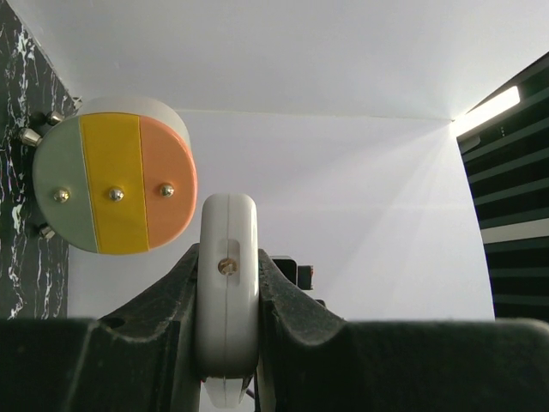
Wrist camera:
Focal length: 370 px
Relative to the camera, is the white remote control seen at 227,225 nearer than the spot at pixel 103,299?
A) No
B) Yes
B
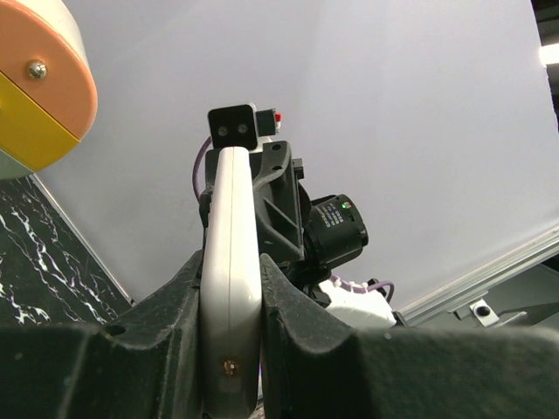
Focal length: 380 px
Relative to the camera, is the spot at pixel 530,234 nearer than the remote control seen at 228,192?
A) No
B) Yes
A
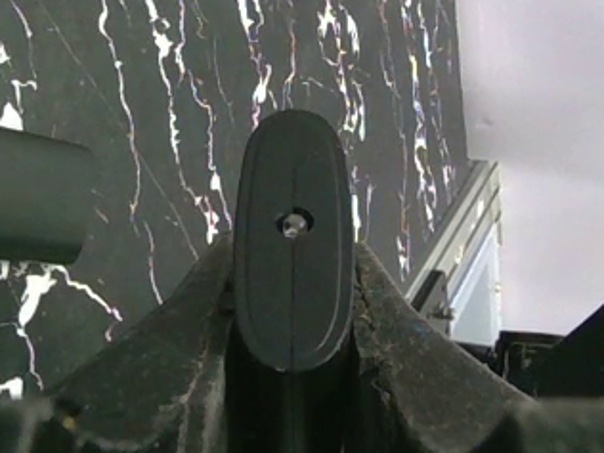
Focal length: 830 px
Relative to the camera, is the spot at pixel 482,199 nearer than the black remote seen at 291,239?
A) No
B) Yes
A
